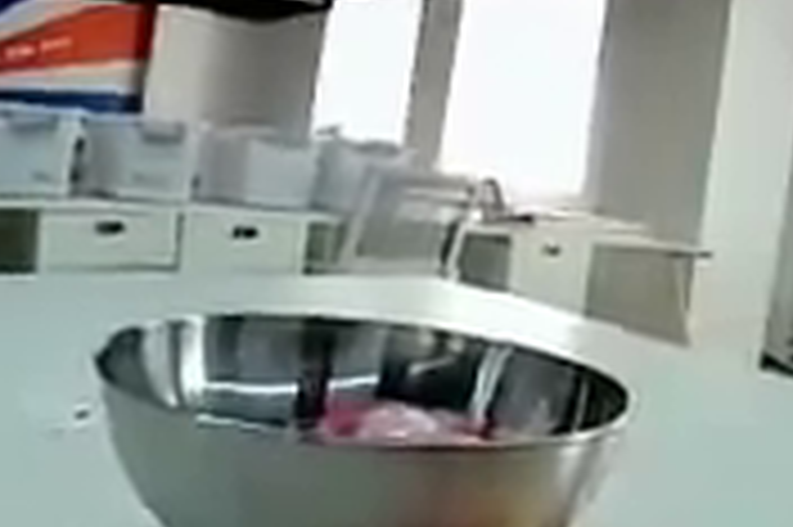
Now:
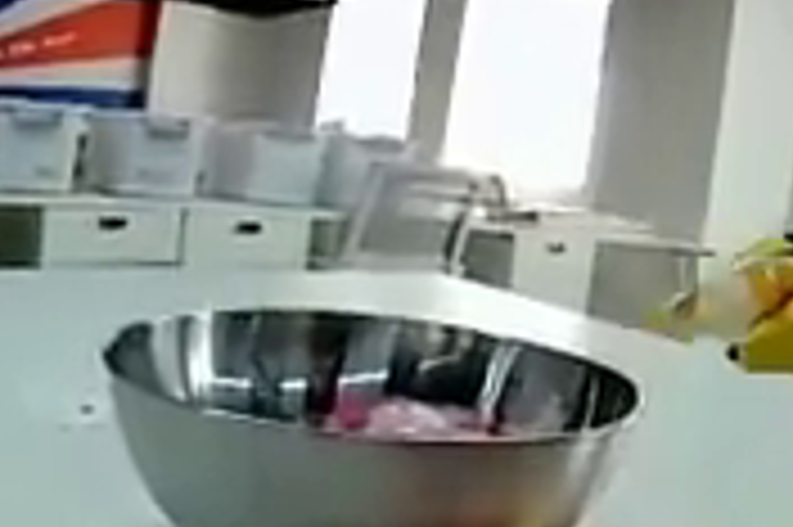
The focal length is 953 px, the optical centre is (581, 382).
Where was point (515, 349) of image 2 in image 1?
[506, 352]
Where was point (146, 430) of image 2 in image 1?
[137, 435]
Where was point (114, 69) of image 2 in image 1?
[111, 73]
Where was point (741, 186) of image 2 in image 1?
[737, 190]
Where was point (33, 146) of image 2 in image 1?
[30, 150]
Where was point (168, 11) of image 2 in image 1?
[165, 15]
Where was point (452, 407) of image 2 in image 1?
[444, 411]
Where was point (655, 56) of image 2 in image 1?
[650, 60]
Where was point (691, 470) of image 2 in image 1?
[682, 473]
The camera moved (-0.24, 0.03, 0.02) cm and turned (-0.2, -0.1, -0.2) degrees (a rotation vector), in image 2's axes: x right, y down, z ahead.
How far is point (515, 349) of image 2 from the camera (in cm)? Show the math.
Same point in image 1: (506, 352)
Lens distortion: small
With the camera's turn undone = (506, 352) rotated by (0.2, 0.1, 0.2) degrees = (508, 348)
Parallax in x = 508 - 515 = -7 px, too small to triangulate
Depth ≈ 41.8 cm
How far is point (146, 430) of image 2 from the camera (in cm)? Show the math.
Same point in image 1: (137, 435)
Lens distortion: too large to triangulate
Depth ≈ 27.3 cm
